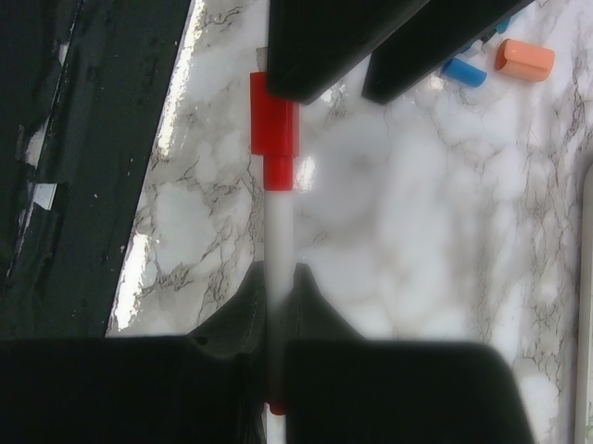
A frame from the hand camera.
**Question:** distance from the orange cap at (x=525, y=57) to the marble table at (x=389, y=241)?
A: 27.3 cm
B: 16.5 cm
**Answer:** B

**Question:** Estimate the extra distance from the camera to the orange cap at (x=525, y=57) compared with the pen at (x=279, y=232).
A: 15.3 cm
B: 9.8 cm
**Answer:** A

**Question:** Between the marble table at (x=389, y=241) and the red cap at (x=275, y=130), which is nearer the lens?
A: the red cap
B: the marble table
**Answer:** A

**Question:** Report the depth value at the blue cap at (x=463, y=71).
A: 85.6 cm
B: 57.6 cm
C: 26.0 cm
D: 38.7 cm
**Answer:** C

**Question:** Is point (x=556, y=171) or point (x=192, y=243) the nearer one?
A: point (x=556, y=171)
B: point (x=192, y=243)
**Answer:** B

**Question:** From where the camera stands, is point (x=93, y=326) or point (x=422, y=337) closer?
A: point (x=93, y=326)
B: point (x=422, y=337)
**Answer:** A

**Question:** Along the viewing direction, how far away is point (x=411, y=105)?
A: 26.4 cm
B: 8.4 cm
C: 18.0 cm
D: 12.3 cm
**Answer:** A

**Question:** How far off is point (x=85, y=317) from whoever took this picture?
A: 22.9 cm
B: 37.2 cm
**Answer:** A

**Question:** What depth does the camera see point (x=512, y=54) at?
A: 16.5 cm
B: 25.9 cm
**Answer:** B

